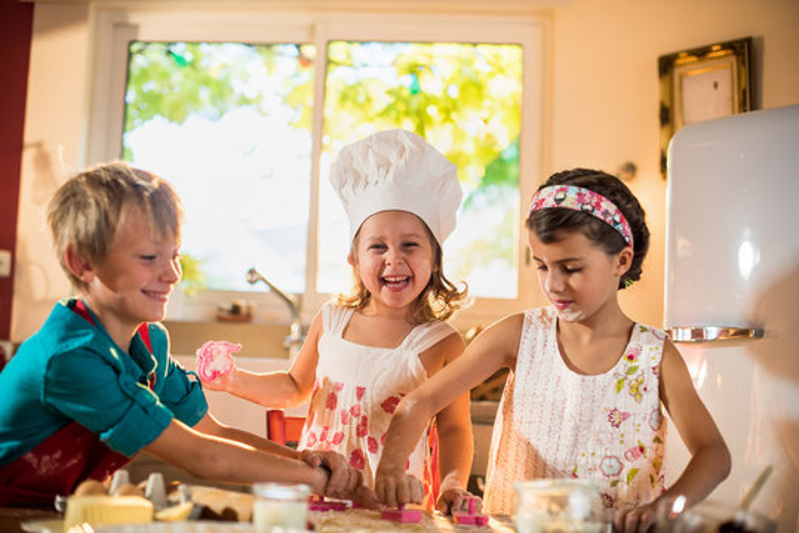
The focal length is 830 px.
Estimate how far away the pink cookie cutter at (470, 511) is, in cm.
97.2
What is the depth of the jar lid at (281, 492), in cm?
71.3
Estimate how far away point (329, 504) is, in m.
0.988
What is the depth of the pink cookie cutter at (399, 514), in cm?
95.8
